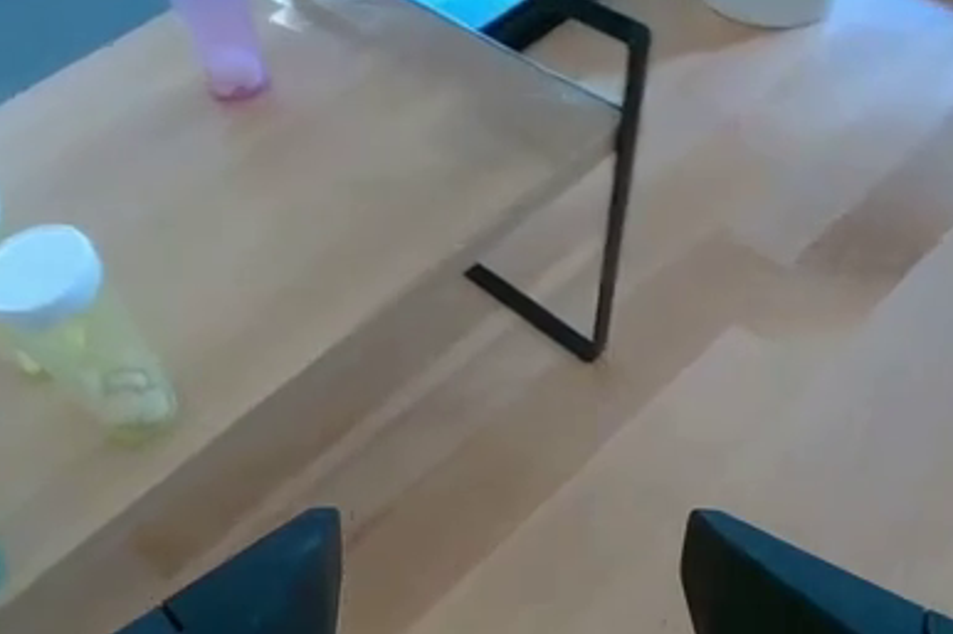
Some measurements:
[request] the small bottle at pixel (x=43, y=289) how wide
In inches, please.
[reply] 1.0 inches
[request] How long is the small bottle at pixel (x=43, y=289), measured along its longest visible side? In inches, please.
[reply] 2.5 inches
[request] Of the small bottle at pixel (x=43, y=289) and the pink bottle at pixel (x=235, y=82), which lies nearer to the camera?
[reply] the small bottle
